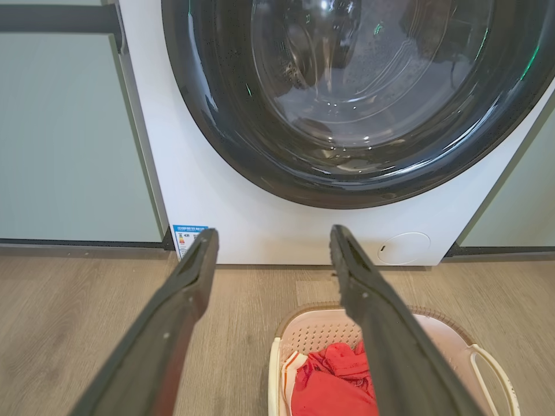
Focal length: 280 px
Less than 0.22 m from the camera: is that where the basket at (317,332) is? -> no
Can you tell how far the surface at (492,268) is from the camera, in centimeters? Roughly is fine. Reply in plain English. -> The range from the camera to the surface at (492,268) is 72 cm.
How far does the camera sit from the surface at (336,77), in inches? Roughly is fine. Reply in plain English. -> The surface at (336,77) appears at a camera distance of 15 in.
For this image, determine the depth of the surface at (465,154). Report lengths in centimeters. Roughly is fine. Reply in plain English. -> The range from the camera to the surface at (465,154) is 41 cm.
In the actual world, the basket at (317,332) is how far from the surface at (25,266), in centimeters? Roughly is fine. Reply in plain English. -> From the basket at (317,332) to the surface at (25,266) it is 66 cm.
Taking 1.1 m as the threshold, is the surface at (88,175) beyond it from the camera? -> no
